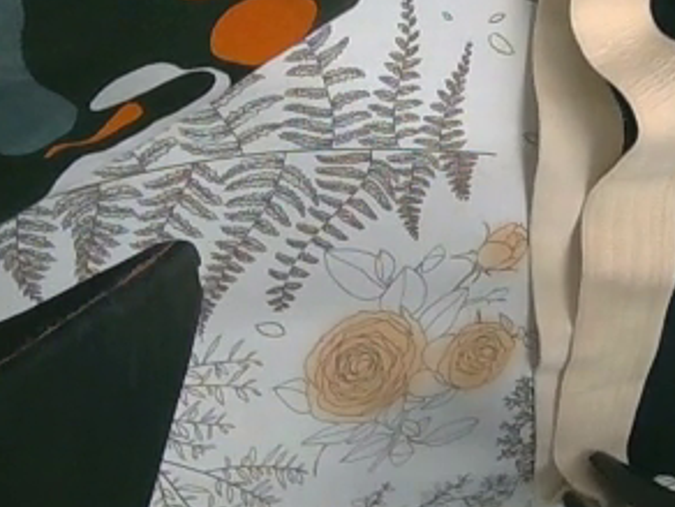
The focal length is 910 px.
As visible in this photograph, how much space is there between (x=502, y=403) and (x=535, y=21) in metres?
0.137

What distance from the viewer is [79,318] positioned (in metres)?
0.113

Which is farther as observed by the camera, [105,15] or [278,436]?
[278,436]

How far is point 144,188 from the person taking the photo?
0.238 meters

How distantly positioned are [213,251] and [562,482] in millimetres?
176

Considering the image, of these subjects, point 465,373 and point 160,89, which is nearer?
point 160,89

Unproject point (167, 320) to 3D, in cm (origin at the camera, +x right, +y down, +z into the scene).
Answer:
(-2.5, 1.0, 14.2)

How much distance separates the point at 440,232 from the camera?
277 mm

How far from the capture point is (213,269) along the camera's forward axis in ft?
0.840

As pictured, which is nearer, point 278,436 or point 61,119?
point 61,119

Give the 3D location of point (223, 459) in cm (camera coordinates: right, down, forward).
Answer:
(-3.3, 6.1, 28.7)

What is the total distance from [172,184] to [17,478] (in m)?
0.146

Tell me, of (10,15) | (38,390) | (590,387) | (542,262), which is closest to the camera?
(38,390)

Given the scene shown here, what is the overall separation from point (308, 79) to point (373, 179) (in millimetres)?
37

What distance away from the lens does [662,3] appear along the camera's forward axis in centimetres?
25.1

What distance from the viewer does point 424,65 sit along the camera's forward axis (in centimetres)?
24.9

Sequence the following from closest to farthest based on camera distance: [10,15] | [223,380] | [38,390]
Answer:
[38,390], [10,15], [223,380]

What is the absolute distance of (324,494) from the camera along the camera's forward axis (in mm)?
309

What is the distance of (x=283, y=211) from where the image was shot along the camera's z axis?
25.5 cm

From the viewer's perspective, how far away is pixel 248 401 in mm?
281

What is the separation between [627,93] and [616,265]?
66mm

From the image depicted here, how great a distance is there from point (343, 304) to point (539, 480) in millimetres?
125

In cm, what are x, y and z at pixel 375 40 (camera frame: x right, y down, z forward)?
(1.0, -5.7, 24.0)
